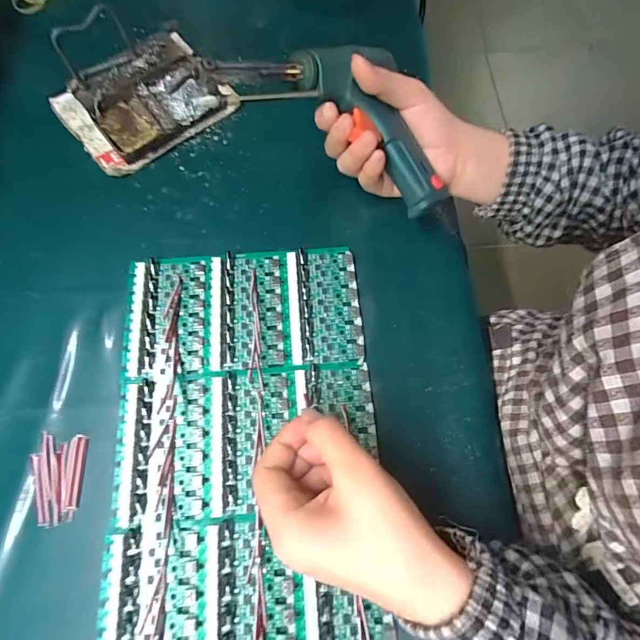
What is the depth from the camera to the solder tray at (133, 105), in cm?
37.7
